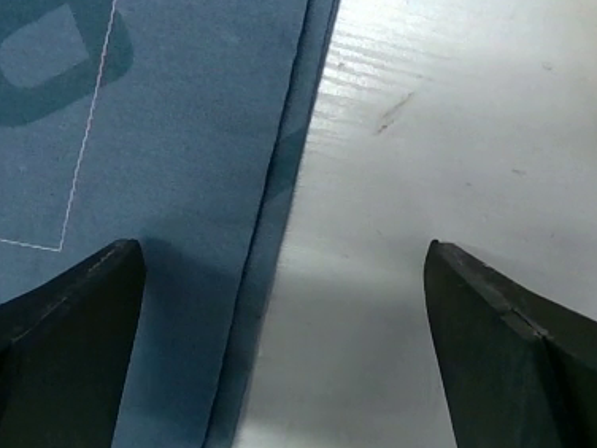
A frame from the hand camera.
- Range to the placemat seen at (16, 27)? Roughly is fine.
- 15 centimeters.
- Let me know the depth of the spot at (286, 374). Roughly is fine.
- 16 centimeters.
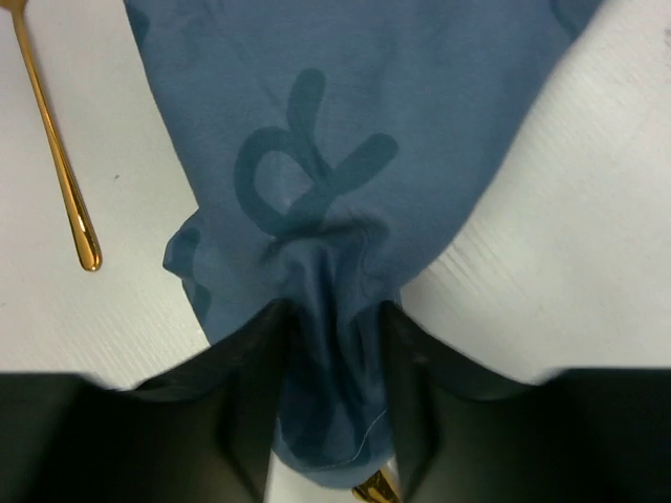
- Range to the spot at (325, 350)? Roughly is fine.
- 14 centimeters.
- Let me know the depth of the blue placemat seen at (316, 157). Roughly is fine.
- 16 centimeters.
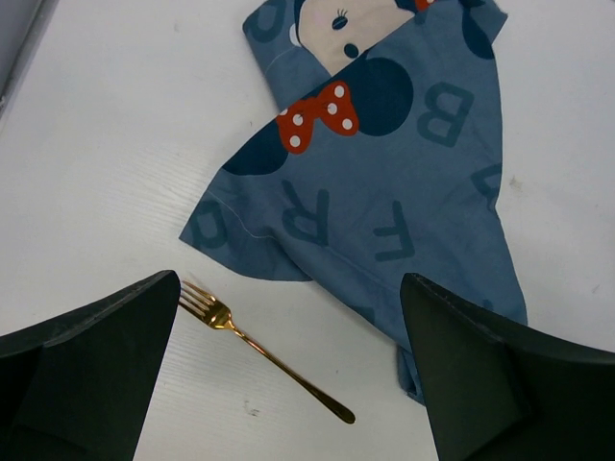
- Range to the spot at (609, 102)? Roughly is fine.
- 43 centimeters.
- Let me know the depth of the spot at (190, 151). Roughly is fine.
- 34 centimeters.
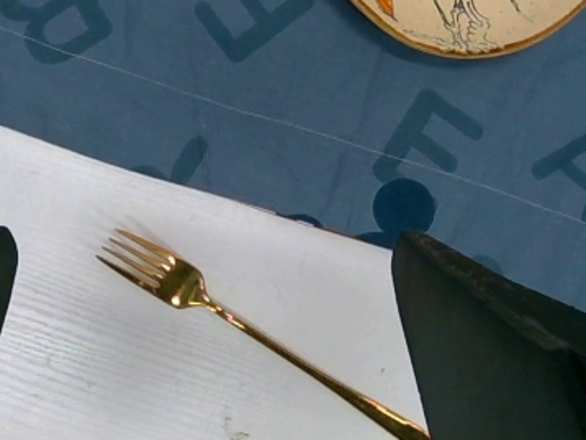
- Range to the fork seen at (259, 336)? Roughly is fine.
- 35 centimeters.
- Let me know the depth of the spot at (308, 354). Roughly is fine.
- 35 centimeters.
